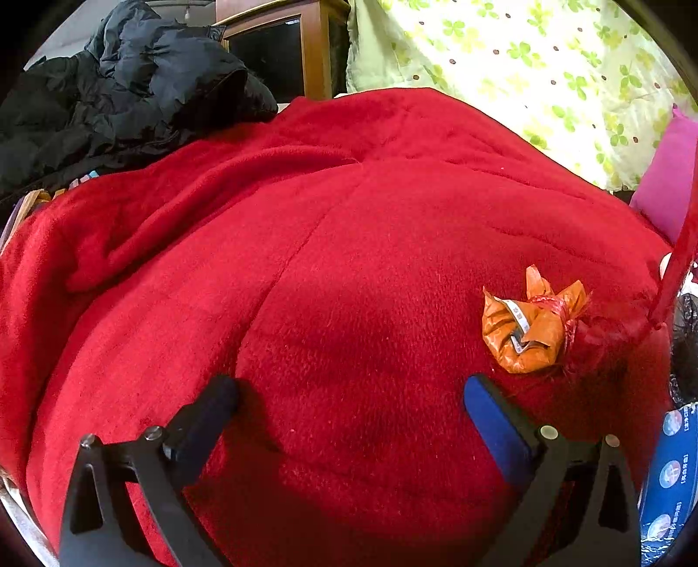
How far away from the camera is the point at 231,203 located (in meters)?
0.229

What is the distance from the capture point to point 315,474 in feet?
0.273

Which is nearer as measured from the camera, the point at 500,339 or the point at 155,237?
the point at 500,339

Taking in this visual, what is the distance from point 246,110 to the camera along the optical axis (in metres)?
0.324

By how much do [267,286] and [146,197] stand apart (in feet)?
0.642

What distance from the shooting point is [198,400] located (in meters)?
0.083

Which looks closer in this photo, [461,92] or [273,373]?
[273,373]

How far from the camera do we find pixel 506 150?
35.0cm

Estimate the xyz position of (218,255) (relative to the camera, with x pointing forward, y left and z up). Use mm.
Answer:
(166, 89, 30)

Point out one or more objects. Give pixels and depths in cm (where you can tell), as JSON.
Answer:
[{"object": "wooden cabinet", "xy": [283, 48]}, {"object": "crumpled orange wrapper", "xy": [530, 325], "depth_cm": 10.4}, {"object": "blue packet", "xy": [667, 480]}, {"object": "black jacket", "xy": [122, 100]}, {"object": "red blanket", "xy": [305, 262], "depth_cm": 15.7}]

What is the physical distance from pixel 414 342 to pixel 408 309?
1.9 cm

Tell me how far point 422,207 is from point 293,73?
0.723 m

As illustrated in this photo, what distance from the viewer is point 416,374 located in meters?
0.109

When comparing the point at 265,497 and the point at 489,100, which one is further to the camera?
the point at 489,100

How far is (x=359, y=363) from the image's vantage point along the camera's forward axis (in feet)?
0.369

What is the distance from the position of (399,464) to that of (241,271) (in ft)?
0.436

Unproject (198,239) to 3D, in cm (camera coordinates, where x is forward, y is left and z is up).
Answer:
(18.4, 11.9, 4.7)

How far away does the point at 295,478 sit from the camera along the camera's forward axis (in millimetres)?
82
